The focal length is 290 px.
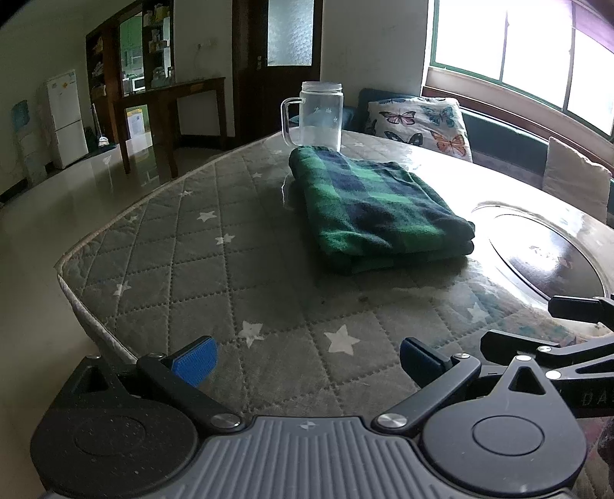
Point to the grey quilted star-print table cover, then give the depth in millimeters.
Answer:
(215,268), 259 millimeters

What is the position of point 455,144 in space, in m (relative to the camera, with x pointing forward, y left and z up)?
(1.428, -0.847, 0.735)

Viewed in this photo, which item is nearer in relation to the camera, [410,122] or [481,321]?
[481,321]

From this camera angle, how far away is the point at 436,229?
260mm

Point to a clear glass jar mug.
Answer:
(318,114)

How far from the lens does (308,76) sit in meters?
2.01

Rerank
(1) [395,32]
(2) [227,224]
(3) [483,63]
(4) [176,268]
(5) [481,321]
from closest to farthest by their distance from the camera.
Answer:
(5) [481,321] < (4) [176,268] < (2) [227,224] < (1) [395,32] < (3) [483,63]

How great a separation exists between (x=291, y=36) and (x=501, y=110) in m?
1.94

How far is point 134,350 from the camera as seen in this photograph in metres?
0.18

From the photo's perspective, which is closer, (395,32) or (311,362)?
(311,362)

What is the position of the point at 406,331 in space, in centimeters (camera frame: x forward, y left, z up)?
(21.3, -7.4, -4.9)

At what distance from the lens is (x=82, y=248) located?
10.87 inches

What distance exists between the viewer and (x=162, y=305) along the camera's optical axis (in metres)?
0.22

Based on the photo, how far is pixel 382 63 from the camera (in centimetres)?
162.9

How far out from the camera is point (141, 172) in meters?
2.30

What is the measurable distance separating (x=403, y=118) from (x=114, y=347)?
1.76 metres

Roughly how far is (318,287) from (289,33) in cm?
280.2

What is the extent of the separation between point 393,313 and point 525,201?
18.16 inches

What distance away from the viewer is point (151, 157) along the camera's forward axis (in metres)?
2.58
